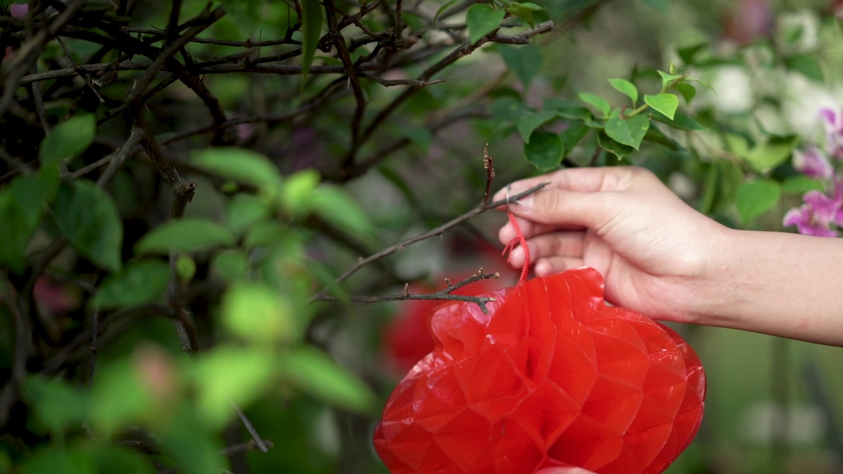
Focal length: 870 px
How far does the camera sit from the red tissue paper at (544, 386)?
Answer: 0.467 meters
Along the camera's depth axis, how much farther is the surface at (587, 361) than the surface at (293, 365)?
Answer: 0.170 meters
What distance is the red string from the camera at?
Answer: 0.538 meters
